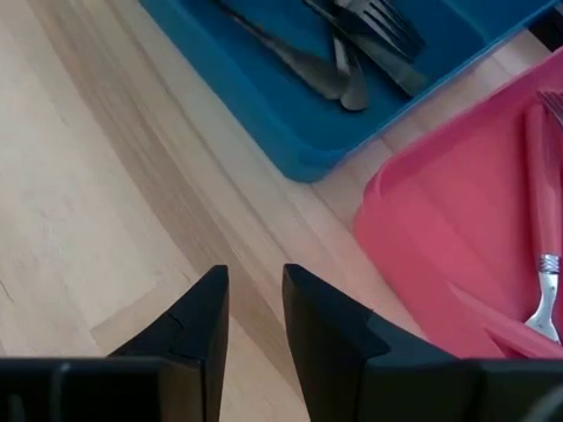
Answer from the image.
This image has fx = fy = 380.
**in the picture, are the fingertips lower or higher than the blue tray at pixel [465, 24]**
The fingertips are lower in the picture.

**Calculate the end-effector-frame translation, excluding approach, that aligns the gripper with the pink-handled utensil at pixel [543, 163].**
It needs 6.9 inches right and 0.2 inches up.

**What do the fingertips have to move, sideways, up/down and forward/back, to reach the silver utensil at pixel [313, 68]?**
1.9 inches right, 2.2 inches up and 6.8 inches forward to get there.

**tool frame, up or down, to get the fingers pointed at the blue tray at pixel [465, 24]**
To aim directly at the blue tray at pixel [465, 24], the end effector must shift, in its own frame, up.

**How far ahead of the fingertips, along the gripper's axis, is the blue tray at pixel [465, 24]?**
7.5 inches ahead.

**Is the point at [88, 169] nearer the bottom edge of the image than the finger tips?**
No.

